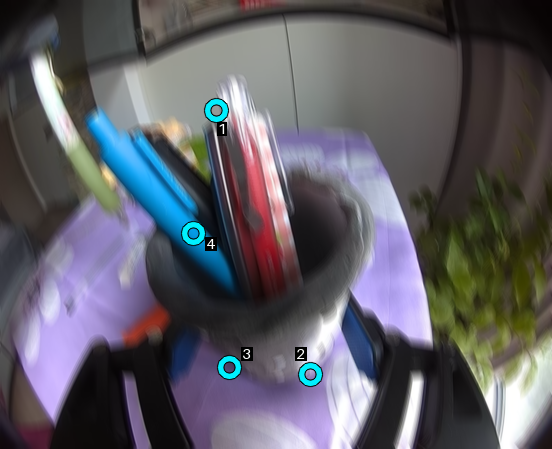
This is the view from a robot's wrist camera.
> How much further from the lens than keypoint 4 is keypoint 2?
0.043m
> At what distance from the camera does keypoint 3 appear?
0.114m
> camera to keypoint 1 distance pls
0.583m
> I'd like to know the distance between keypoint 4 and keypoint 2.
0.105m
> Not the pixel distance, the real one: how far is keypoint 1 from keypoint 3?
0.694m
